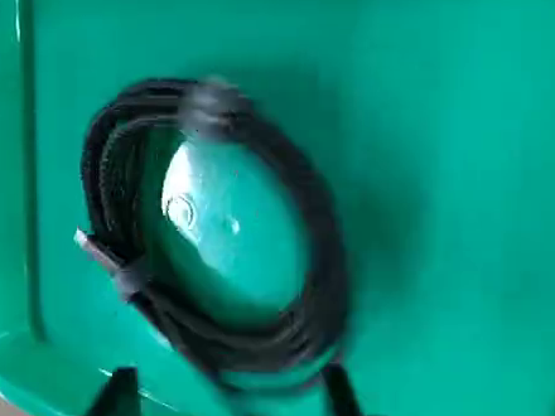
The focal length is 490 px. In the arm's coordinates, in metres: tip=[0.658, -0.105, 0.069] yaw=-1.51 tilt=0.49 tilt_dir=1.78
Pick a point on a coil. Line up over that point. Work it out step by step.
Coil: pixel (315, 237)
Going straight down, the gripper lands at: (291, 331)
Error right in the image: about 0.012 m
Error up in the image: about 0.040 m
Image right, in the arm's axes = (cos(yaw), sin(yaw)) = (cos(-1.51), sin(-1.51)) = (0.061, -0.998)
Image up, in the arm's axes = (-sin(yaw), cos(yaw)) = (0.998, 0.061)
Move = error right * image right + error up * image up = 0.012 * (0.061, -0.998) + 0.040 * (0.998, 0.061) = (0.041, -0.010) m
Goal = tip + move = (0.658, -0.105) + (0.041, -0.010) = (0.699, -0.115) m
Distance to move = sqrt(0.041^2 + (-0.010)^2) = 0.042 m
Lined up already (within 0.02 m)? 0.042 >= 0.02, so no
